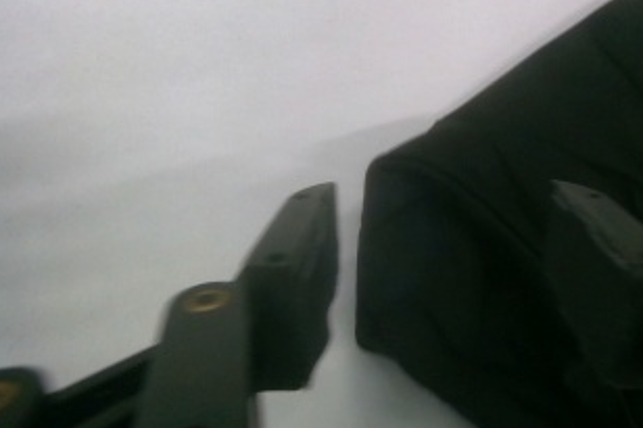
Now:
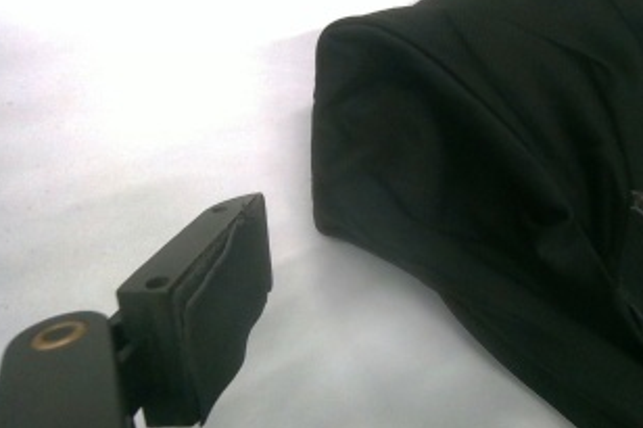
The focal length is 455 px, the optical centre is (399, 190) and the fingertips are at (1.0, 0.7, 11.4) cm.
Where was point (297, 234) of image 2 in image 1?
[339, 344]
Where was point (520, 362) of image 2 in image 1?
out of view
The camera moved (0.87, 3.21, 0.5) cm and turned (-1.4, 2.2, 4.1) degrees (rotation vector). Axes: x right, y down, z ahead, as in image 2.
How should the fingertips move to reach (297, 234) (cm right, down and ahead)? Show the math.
Match in image 1: (339, 344)
Lens distortion: small
Without the rotation = (339, 344) rotated by (1.4, -2.2, -4.1) degrees = (332, 337)
Shift in y = 337 - 234 = 103 px
Pixels from centre = 337 - 190 = 147 px
Depth = (focal length * move down - pixels from centre * move ahead) / shift = (455 * 3.21 - 147 * 0.5) / 103 = (1460.55 - 73.5) / 103 = 1387.05 / 103 = 13.5 cm
Right of the camera = (x - centre x) * depth / focal length = (297 - 399) * 13.5 / 455 = -3.0 cm
Down from the camera = (y - centre y) * depth / focal length = (234 - 190) * 13.5 / 455 = 1.3 cm
From the fingertips = (right, down, depth) - fingertips = (-3.0, 1.3, 13.5) - (1.0, 0.7, 11.4) = (-4.0, 0.6, 2.1) cm
Would the fingertips close on that exact spot? no
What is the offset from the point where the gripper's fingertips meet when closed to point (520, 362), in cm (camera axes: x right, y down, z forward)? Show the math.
Match in image 1: out of view, so can't triangulate
Depth by eye: about 12.5 cm
Right of the camera = (x - centre x) * depth / focal length = (520 - 399) * 12.5 / 455 = 3.3 cm
Down from the camera = (y - centre y) * depth / focal length = (362 - 190) * 12.5 / 455 = 4.7 cm
From the fingertips = (right, down, depth) - fingertips = (3.3, 4.7, 12.5) - (1.0, 0.7, 11.4) = (2.3, 4.0, 1.1) cm
Would the fingertips close on that exact spot? no
